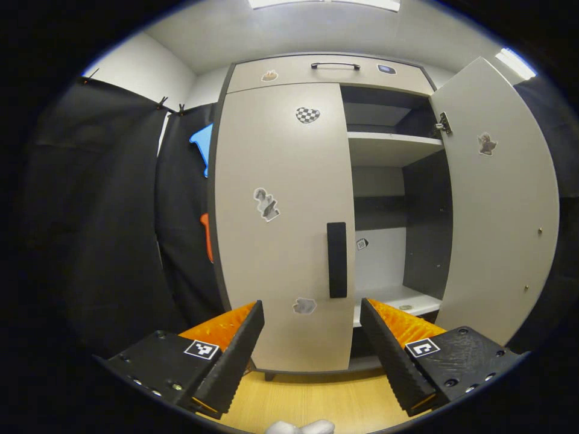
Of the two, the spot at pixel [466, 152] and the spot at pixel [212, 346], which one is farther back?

The spot at pixel [466, 152].

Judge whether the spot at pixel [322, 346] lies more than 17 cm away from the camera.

Yes.

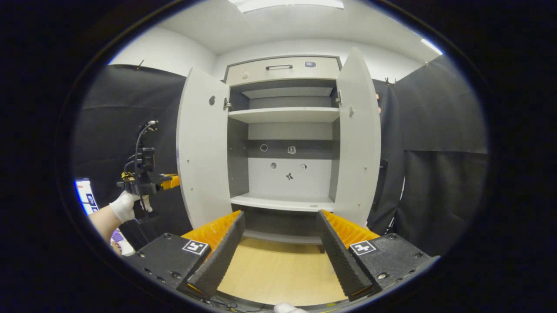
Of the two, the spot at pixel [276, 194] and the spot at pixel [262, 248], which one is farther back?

The spot at pixel [276, 194].

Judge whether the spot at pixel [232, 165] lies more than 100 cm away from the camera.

No.

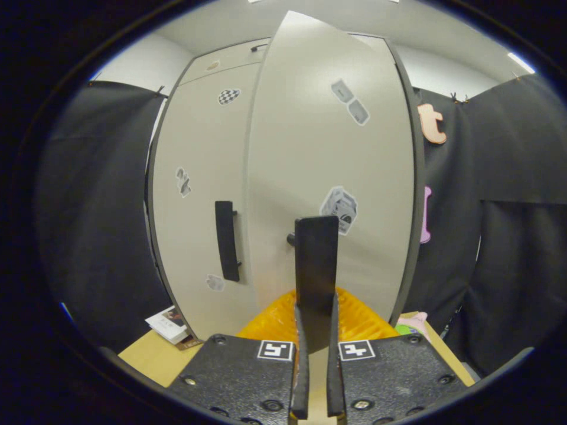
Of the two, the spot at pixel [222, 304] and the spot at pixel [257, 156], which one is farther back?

The spot at pixel [222, 304].

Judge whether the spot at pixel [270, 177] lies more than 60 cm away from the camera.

No.

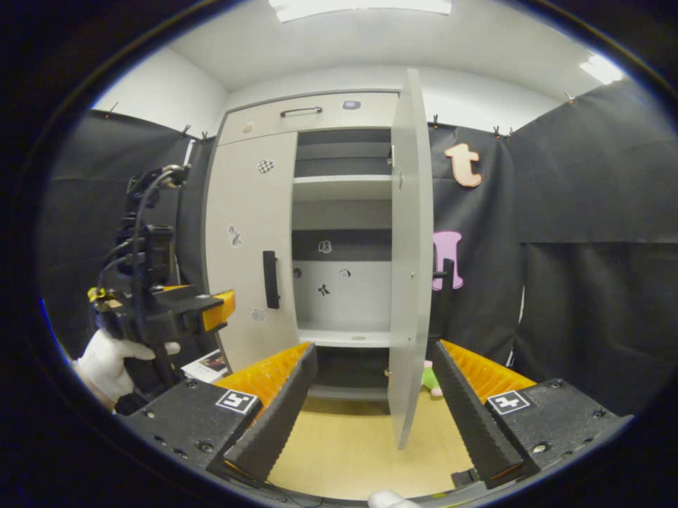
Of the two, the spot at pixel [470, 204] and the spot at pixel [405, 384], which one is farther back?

The spot at pixel [470, 204].

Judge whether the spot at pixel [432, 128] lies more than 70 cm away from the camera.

Yes.

